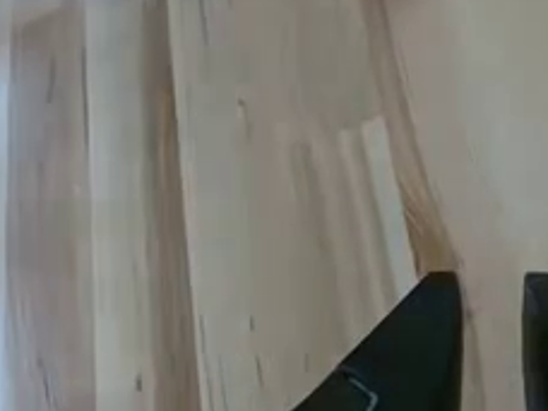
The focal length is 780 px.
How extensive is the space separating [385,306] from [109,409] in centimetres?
11.3

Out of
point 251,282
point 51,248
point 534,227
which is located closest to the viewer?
point 534,227

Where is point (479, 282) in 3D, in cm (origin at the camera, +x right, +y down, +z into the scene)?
(6.7, 2.5, 25.0)

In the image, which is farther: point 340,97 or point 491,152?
point 340,97

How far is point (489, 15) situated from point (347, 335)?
5.03 inches

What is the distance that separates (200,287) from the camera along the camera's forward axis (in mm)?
304

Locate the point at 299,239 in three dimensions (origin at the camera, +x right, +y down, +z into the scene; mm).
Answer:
(10, 12, 289)

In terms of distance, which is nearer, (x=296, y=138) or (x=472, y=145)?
(x=472, y=145)

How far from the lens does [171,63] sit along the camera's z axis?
34.8 centimetres

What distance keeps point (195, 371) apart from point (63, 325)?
6.6 cm

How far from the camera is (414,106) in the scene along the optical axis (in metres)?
0.28

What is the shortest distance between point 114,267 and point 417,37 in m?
0.15

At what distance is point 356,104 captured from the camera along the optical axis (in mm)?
296

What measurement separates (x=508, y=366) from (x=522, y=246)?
39 mm

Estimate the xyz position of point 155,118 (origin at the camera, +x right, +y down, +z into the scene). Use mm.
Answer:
(-48, -37, 342)

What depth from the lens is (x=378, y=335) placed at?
0.276ft

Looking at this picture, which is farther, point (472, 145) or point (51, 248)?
point (51, 248)

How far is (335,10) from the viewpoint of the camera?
0.32 m

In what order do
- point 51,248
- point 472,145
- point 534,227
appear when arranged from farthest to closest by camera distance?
point 51,248 > point 472,145 > point 534,227

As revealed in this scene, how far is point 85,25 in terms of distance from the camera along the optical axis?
1.257ft

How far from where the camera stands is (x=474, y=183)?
26.2cm

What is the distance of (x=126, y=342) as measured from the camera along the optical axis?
31.2cm

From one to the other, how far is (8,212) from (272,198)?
0.426ft
